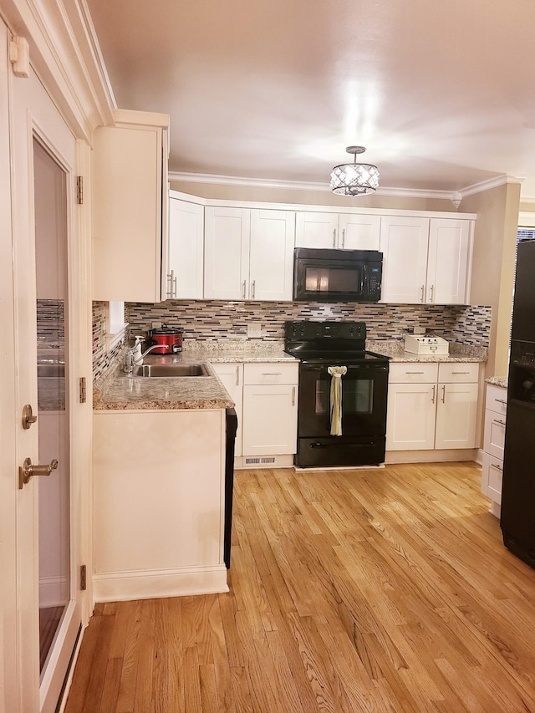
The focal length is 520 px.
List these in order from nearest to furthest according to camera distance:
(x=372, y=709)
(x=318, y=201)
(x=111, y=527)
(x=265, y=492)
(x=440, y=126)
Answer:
(x=372, y=709), (x=111, y=527), (x=440, y=126), (x=265, y=492), (x=318, y=201)

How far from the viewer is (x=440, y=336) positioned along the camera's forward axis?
5.07 m

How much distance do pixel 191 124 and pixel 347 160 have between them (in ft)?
4.03

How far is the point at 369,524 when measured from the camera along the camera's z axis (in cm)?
328

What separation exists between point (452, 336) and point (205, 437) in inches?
133

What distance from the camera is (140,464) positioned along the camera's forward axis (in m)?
2.38

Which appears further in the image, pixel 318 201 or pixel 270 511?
pixel 318 201

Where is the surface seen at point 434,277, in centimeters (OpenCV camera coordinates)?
(148, -70, 464)

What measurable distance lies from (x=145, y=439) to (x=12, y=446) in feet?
3.85

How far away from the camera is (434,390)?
4.47 meters

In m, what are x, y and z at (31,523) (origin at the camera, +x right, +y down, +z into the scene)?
(-0.61, 0.43, 1.35)

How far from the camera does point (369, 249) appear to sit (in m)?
4.51

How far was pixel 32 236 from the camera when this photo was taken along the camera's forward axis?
1.39m

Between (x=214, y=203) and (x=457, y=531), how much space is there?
2.97m

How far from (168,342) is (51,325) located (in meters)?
2.63

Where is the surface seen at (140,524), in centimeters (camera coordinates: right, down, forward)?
(-58, 77, 241)

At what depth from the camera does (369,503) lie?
363 centimetres

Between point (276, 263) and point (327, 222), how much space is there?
557 millimetres

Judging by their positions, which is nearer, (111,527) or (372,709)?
(372,709)

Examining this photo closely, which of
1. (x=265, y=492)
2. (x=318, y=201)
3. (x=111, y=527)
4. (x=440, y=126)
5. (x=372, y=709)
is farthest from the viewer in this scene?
(x=318, y=201)

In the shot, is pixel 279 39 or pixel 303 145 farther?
pixel 303 145

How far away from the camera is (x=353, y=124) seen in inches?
119

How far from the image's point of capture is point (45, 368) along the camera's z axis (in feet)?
5.21
